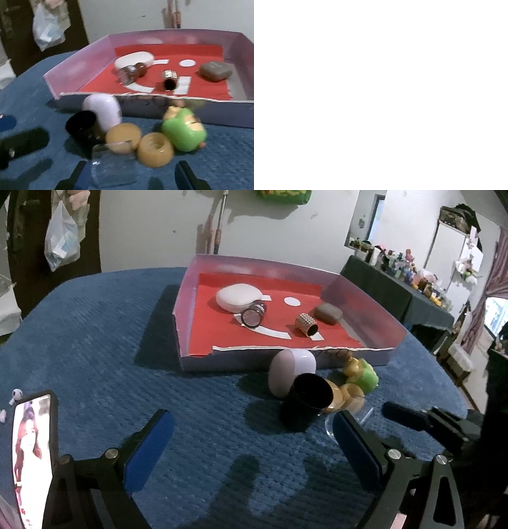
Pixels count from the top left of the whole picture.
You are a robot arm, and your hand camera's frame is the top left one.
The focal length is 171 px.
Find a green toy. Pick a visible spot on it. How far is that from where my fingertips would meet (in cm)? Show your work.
Where the fingertips would meet: at (133, 167), depth ≈ 12.9 cm
Green toy: at (184, 133), depth ≈ 14.9 cm
Forward = object depth - fingertip depth = 14.9 - 12.9 = 2.0 cm
Right of the fingertips ≈ 4.7 cm
Down from the fingertips ≈ -2.5 cm
Distance = √(forward² + right² + down²) = √(2.0² + 4.7² + (-2.5)²) = 5.7 cm
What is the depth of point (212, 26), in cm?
99.6
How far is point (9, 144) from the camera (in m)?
0.097
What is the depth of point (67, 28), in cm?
110.1
